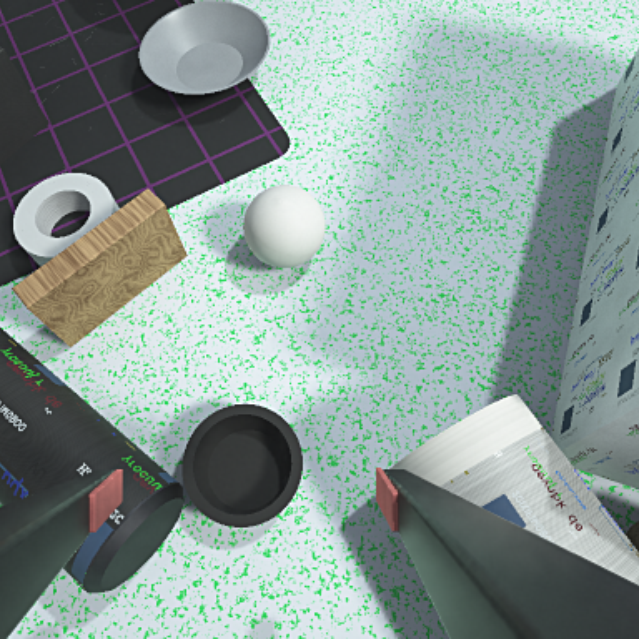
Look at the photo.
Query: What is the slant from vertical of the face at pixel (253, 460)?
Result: About 90°
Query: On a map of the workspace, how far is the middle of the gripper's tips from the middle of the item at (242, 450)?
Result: About 1.0 inches
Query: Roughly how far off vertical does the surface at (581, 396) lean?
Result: About 0°
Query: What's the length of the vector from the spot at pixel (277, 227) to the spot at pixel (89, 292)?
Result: About 3.9 inches
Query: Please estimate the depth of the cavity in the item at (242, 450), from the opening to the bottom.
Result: About 0.6 inches
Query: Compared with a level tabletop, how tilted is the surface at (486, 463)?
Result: About 6°
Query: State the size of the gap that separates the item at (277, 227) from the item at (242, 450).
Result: About 2.9 inches
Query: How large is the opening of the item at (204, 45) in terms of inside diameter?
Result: About 3.2 inches
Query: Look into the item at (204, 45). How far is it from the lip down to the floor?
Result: About 0.6 inches
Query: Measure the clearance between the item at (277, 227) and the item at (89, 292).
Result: About 1.4 inches
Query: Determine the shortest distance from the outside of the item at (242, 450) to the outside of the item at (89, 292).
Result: About 3.4 inches
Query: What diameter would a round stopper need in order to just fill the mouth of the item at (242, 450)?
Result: About 1.7 inches
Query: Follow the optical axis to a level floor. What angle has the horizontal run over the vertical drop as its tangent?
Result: About 25°
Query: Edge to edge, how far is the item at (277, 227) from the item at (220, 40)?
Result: About 3.4 inches
